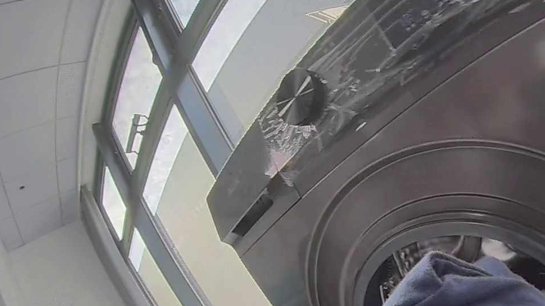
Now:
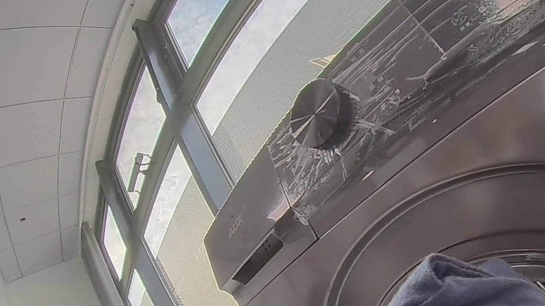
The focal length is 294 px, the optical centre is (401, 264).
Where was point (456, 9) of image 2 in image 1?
[407, 10]
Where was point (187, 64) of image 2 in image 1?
[182, 23]
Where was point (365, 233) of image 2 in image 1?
[339, 194]
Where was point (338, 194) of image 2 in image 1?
[316, 162]
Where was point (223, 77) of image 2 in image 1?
[218, 35]
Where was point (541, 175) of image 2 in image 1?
[475, 150]
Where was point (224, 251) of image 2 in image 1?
[224, 208]
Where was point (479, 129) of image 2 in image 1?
[425, 111]
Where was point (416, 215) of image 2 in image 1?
[378, 179]
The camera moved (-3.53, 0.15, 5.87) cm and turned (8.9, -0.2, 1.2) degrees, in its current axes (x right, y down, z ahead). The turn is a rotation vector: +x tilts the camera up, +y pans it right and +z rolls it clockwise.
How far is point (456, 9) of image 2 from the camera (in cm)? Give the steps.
Same point in image 1: (407, 10)
Lens distortion: too large to triangulate
Depth by eye ≈ 16.1 cm
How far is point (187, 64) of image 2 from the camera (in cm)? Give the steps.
Same point in image 1: (182, 23)
Lens distortion: too large to triangulate
Depth by eye ≈ 126.7 cm
